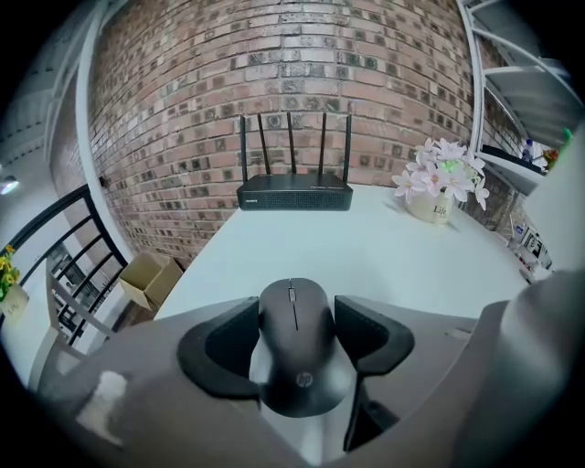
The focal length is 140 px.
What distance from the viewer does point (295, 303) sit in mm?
92

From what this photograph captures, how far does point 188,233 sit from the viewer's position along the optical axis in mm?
694

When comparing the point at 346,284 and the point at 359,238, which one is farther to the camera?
the point at 359,238

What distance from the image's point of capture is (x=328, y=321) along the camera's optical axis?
0.09 meters

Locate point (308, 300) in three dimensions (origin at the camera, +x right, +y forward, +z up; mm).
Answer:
(10, 94, -51)

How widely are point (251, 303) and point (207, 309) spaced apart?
27 millimetres

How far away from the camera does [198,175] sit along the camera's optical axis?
1.666 feet

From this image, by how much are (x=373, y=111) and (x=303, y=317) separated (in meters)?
0.60

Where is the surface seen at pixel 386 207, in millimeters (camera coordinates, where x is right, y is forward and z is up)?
(238, 319, 61)

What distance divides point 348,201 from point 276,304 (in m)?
0.26

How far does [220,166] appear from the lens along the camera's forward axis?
0.49 metres

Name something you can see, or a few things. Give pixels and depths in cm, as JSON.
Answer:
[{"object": "black four-antenna router", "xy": [294, 193], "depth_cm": 27.2}, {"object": "white tabletop", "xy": [393, 260], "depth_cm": 16.8}]

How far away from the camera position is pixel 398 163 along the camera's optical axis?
1.427 ft

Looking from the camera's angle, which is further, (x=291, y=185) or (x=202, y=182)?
(x=202, y=182)

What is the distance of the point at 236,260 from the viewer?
174mm

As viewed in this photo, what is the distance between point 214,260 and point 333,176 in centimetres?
36.0

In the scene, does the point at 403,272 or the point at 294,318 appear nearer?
the point at 294,318

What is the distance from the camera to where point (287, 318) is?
0.08m
